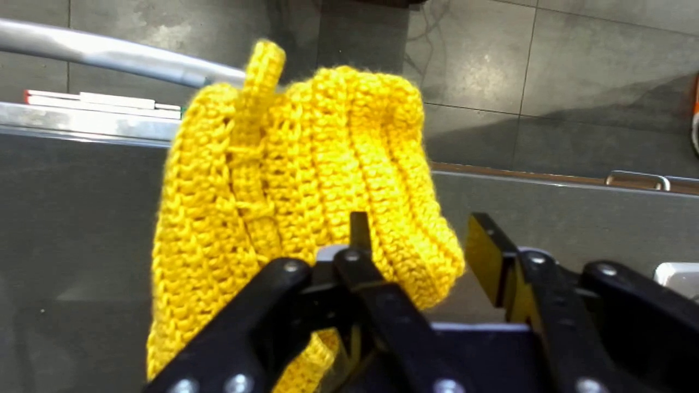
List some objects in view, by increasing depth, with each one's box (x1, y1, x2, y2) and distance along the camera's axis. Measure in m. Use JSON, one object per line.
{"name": "yellow knitted cloth", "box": [147, 41, 465, 393], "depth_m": 0.194}
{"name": "curved metal bar", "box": [0, 18, 245, 88], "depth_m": 0.298}

